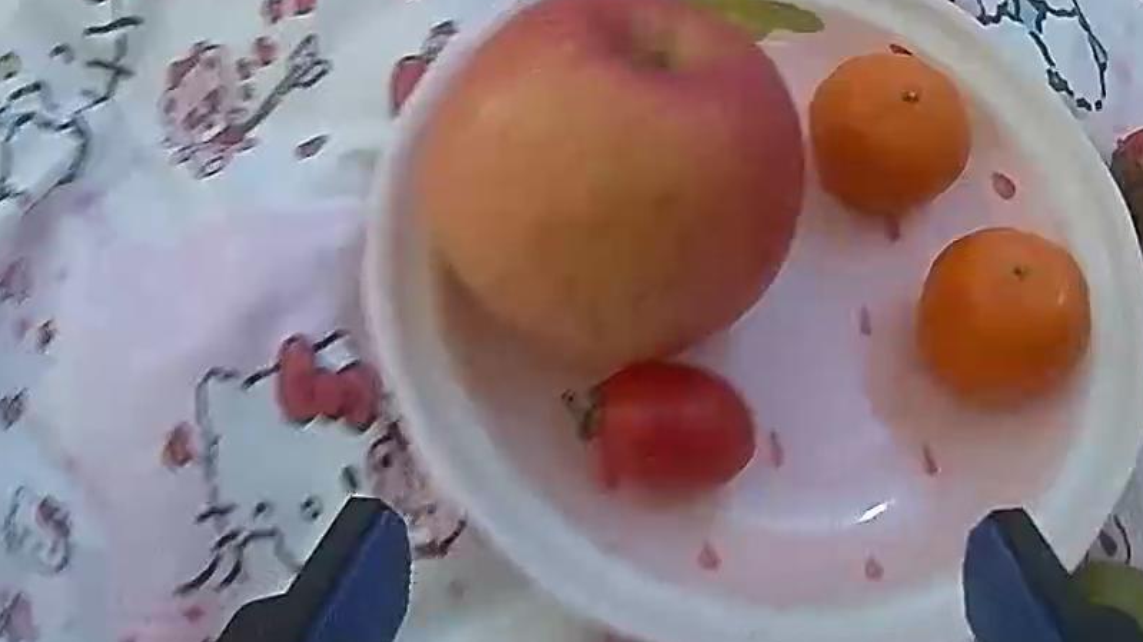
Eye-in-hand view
**Question:** How far off is the plate near 817,566 from the apple near 610,166?
A) 291 millimetres
B) 493 millimetres
C) 102 millimetres
D) 172 millimetres
**Answer:** C

**Question:** Grasp planning: width of the apple near 610,166?
A) 41 millimetres
B) 77 millimetres
**Answer:** B

